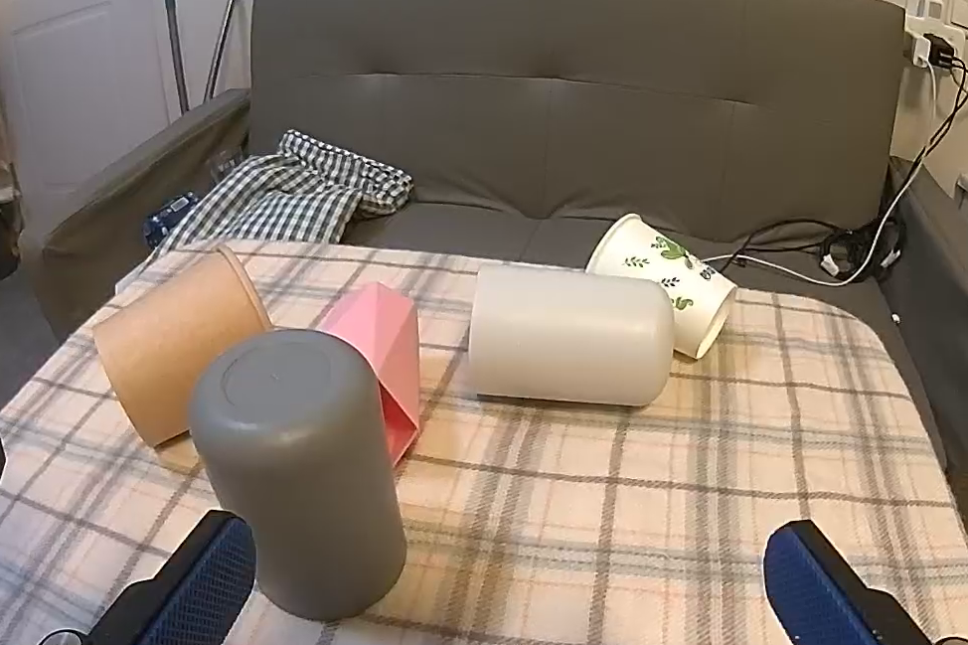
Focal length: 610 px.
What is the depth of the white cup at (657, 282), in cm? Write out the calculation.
Actual span ≈ 9.0 cm
Opposite edges: (599, 241), (721, 327)
Span in pixels = √((721 − 599)² + (327 − 241)²) = 149 px
Depth = focal length × actual span / span in pixels = 610 × 9.0 / 149 = 36.8 cm
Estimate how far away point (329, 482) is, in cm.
18.7
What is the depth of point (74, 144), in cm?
135.5
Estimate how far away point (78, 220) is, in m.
0.74
